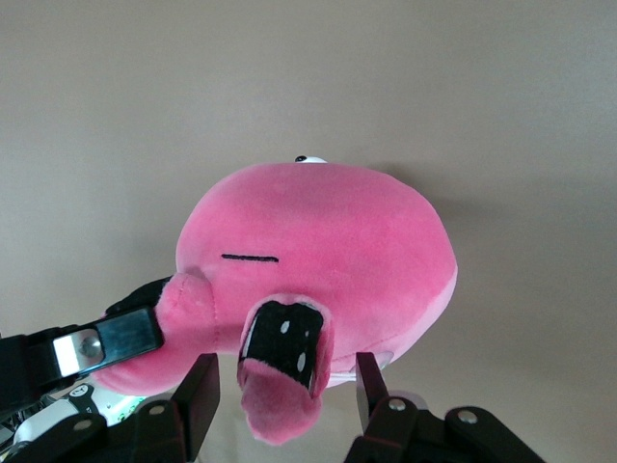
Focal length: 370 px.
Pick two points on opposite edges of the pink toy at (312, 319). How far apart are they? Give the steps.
Actual size ≈ 12.9 cm
Opposite edges: (180, 240), (385, 363)
Size in pixels = sqrt((385 - 180)^2 + (363 - 240)^2) = 239 px
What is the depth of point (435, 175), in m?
0.511
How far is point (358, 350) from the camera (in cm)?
19.1
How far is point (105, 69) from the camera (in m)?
0.754
